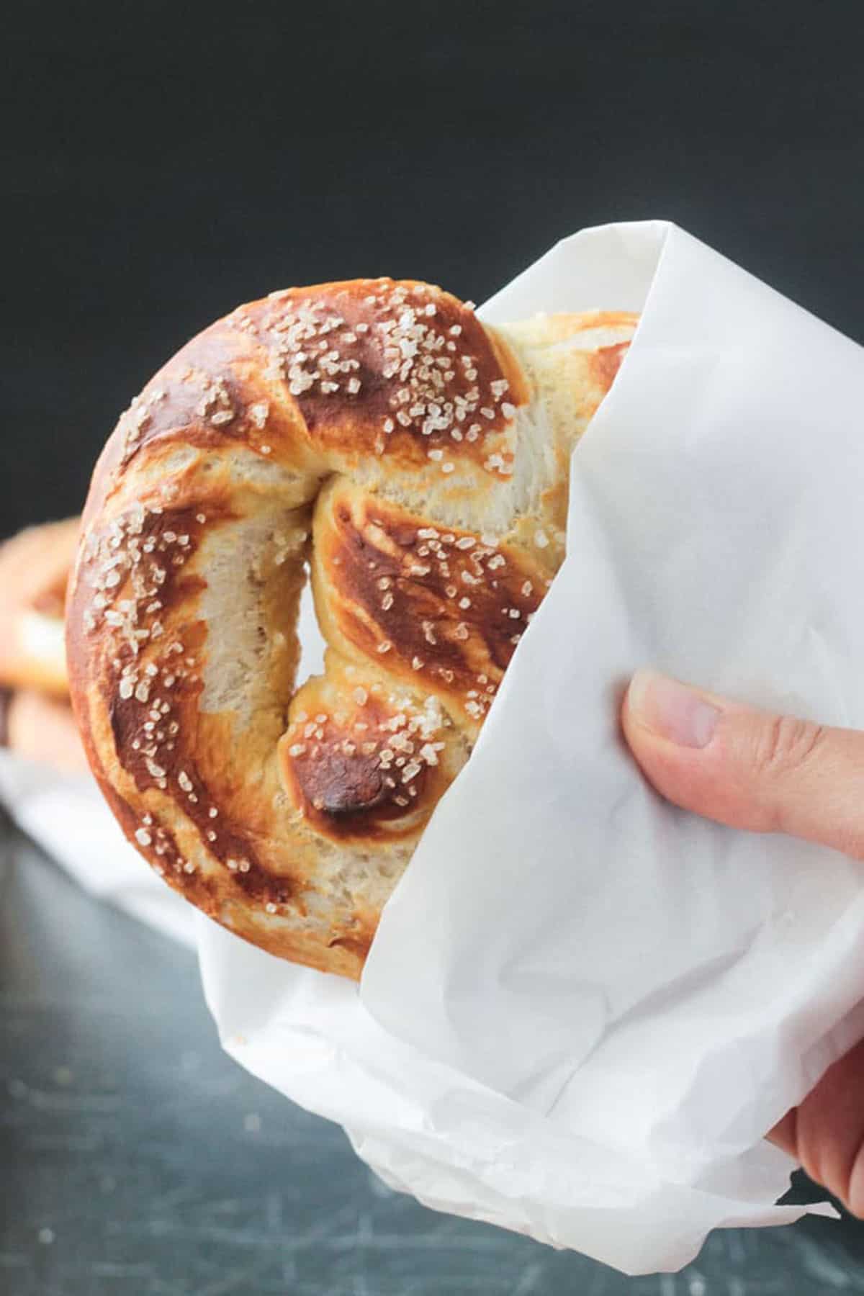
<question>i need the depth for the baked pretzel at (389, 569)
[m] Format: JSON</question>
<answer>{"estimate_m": 0.296}</answer>
